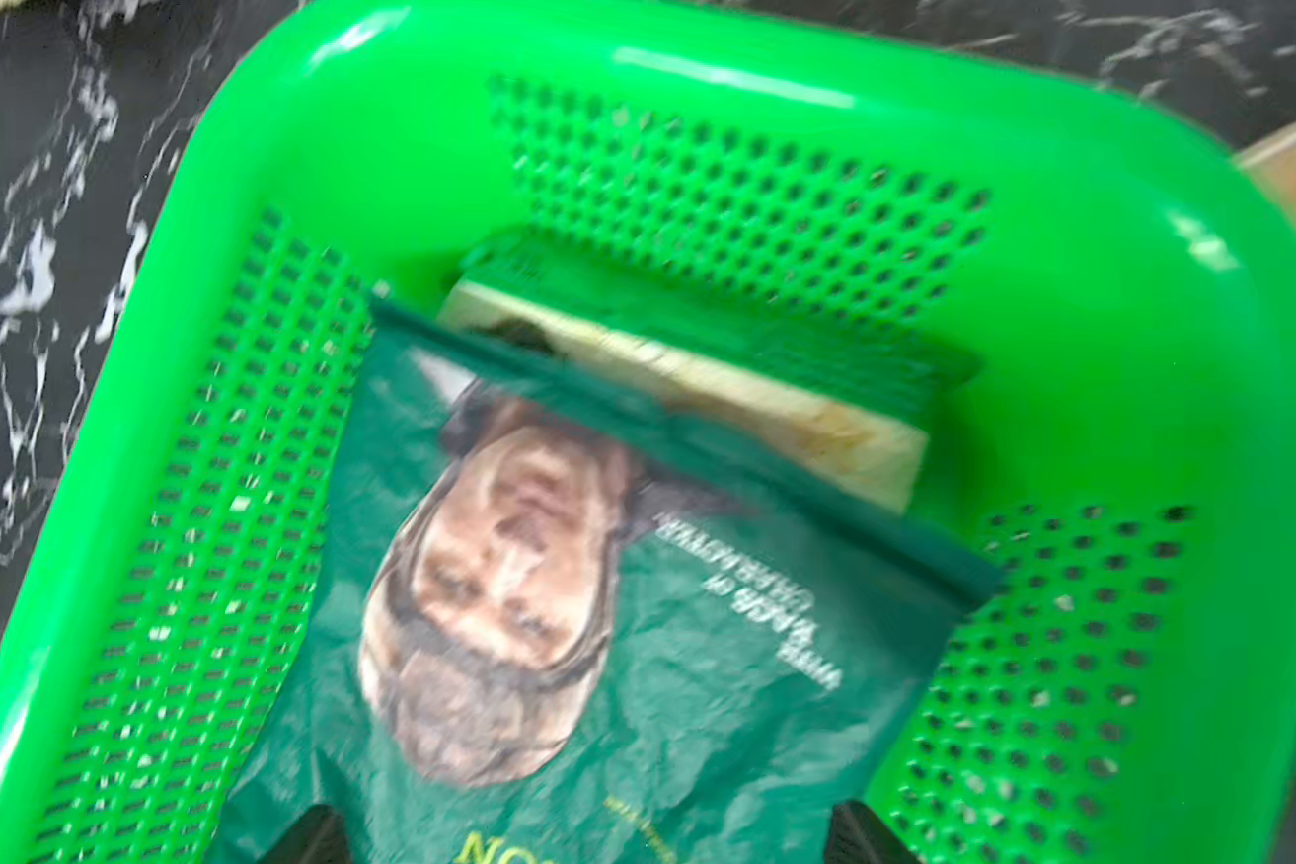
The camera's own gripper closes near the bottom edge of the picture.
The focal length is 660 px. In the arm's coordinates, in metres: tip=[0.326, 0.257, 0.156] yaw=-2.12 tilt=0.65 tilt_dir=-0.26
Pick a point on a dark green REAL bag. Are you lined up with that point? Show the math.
Dark green REAL bag: pixel (626, 639)
Spot straight below the gripper: (665, 702)
Error right in the picture ≈ -0.011 m
Error up in the picture ≈ 0.016 m
Picture right, in the arm's axes = (cos(yaw), sin(yaw)) = (cos(-2.12), sin(-2.12)) = (-0.522, -0.853)
Picture up, in the arm's axes = (-sin(yaw), cos(yaw)) = (0.853, -0.522)
Move = error right × picture right + error up × picture up = -0.011 × (-0.522, -0.853) + 0.016 × (0.853, -0.522) = (0.019, 0.001) m
Target = tip + move = (0.326, 0.257) + (0.019, 0.001) = (0.345, 0.258) m
Length of the move = √(0.019² + 0.001²) = 0.019 m
Lined up (within 0.02 m)? 0.019 < 0.02, so yes
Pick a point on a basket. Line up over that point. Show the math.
Basket: pixel (869, 183)
Spot straight below the gripper: (665, 702)
Error right in the picture ≈ 0.055 m
Error up in the picture ≈ 0.121 m
Picture right, in the arm's axes = (cos(yaw), sin(yaw)) = (cos(-2.12), sin(-2.12)) = (-0.522, -0.853)
Picture up, in the arm's axes = (-sin(yaw), cos(yaw)) = (0.853, -0.522)
Move = error right × picture right + error up × picture up = 0.055 × (-0.522, -0.853) + 0.121 × (0.853, -0.522) = (0.075, -0.110) m
Target = tip + move = (0.326, 0.257) + (0.075, -0.110) = (0.401, 0.147) m
Length of the move = √(0.075² + (-0.110)²) = 0.133 m
Lined up before moving (within 0.02 m)? 0.133 ≥ 0.02, so no
